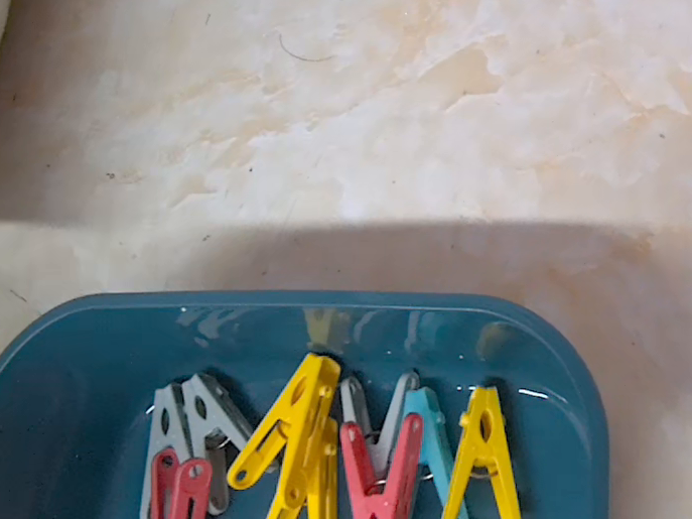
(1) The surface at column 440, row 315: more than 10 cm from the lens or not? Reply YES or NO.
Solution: YES
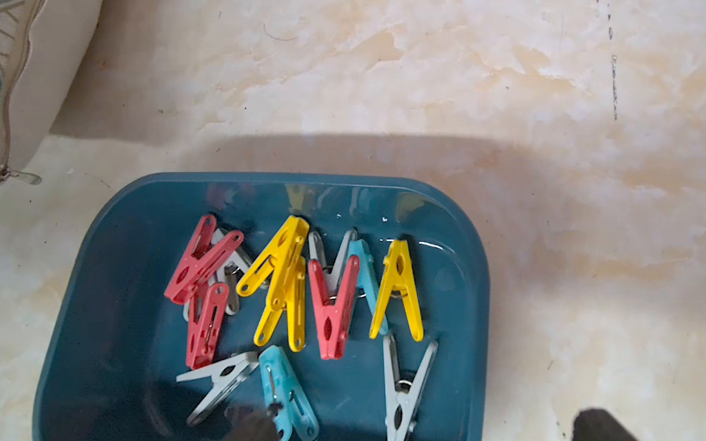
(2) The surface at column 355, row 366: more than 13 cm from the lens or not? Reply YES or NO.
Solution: YES
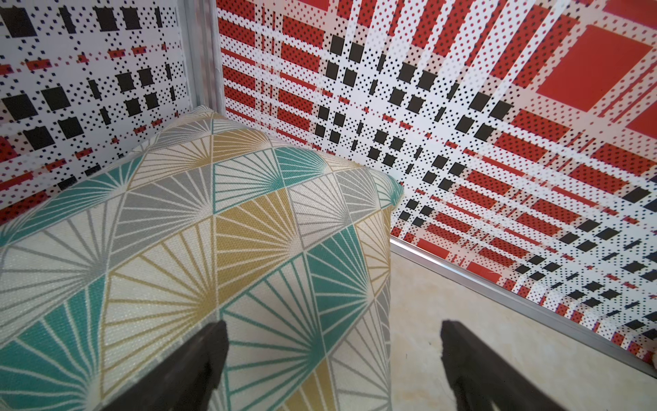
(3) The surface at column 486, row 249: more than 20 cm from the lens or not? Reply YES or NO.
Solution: YES
